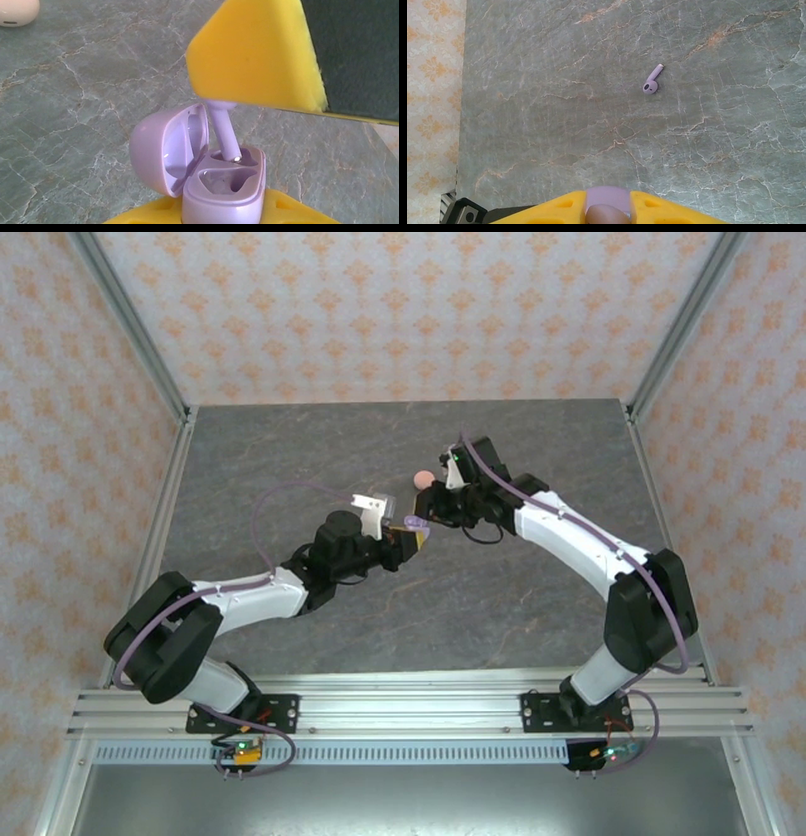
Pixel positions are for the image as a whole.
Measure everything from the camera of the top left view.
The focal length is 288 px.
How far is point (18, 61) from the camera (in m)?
0.22
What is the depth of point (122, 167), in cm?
23.0
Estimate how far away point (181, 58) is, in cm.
34.1
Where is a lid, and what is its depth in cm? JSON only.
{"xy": [160, 149], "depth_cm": 6.8}
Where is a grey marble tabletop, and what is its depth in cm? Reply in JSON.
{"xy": [76, 86], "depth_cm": 24.2}
